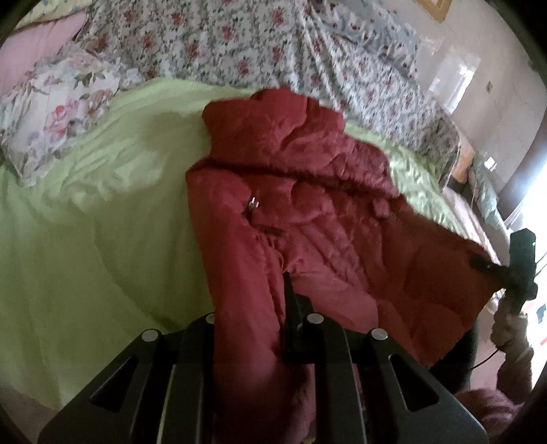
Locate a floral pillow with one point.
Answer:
(57, 113)

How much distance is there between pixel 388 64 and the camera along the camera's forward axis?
20.51 inches

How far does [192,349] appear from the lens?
6.2 cm

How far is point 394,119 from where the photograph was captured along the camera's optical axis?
667 millimetres

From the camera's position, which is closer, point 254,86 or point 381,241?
point 381,241

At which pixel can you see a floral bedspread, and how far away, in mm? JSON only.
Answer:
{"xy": [273, 51], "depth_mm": 430}

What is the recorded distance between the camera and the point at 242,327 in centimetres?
7.6

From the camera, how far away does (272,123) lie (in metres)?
0.329

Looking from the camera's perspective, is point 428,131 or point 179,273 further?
point 428,131

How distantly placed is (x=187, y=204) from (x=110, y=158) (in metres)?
0.181

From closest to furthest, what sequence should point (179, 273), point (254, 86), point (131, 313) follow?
point (131, 313), point (179, 273), point (254, 86)

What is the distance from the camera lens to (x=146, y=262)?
215 millimetres

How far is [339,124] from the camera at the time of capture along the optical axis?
19.69 inches

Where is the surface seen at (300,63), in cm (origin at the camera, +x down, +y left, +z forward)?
(-45.9, -10.4, 46.8)

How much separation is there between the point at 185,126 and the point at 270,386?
44.4 cm

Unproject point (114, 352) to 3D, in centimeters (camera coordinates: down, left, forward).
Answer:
(12.6, 14.6, 13.7)

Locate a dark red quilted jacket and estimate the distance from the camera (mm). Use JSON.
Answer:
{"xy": [307, 212], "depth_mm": 298}

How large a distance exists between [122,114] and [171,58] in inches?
8.68

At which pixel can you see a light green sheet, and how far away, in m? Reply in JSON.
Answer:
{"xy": [85, 239], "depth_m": 0.191}

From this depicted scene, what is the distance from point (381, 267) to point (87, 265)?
39.2cm

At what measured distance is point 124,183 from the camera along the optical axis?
10.36 inches
